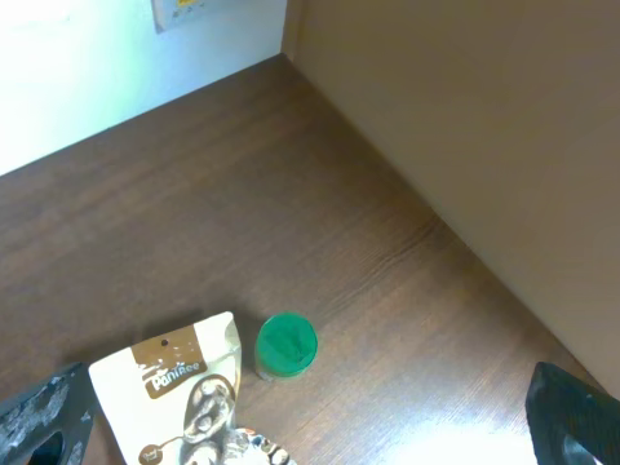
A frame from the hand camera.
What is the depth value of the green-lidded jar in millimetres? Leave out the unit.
452
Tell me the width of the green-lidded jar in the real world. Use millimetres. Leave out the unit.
65
